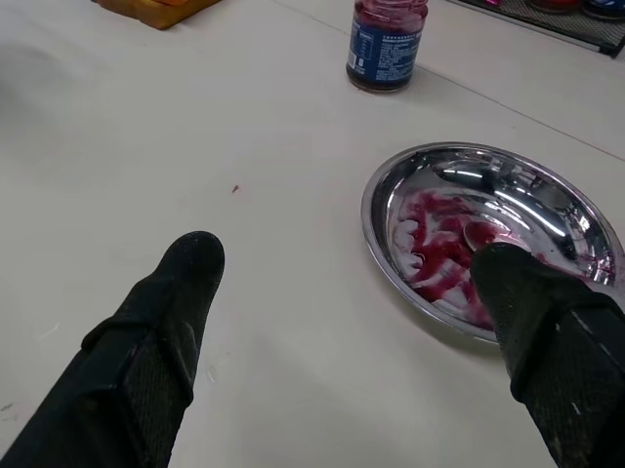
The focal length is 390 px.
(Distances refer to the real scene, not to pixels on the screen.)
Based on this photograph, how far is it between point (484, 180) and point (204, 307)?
8.80 inches

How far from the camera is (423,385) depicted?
18.0cm

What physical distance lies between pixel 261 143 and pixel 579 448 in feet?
0.83

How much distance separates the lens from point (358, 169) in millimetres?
271

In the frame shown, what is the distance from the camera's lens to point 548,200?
0.24 metres

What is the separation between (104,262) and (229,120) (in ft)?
0.47

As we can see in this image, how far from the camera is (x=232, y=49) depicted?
37.0 cm

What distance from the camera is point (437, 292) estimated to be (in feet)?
0.68

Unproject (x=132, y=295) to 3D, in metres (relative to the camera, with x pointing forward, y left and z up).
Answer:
(0.074, 0.034, -0.012)

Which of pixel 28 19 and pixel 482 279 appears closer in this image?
pixel 482 279

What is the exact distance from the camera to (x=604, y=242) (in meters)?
0.21

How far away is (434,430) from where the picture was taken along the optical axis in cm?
16.8

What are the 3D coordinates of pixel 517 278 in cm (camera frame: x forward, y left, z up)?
(8.3, -4.6, -1.0)

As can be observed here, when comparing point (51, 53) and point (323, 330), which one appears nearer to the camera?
point (323, 330)

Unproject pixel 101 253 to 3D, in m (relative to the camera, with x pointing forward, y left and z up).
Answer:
(0.219, 0.118, -0.011)

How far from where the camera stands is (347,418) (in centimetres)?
17.1

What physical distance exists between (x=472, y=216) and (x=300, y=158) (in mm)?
122

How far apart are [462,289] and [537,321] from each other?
14.2 centimetres

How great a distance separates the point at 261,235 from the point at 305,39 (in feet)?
0.84

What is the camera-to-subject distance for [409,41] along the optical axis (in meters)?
0.30

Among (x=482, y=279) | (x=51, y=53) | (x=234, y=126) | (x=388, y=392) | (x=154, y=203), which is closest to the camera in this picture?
(x=482, y=279)

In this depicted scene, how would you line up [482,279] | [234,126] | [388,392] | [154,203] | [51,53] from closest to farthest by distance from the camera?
1. [482,279]
2. [388,392]
3. [154,203]
4. [234,126]
5. [51,53]

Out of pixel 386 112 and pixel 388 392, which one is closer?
pixel 388 392
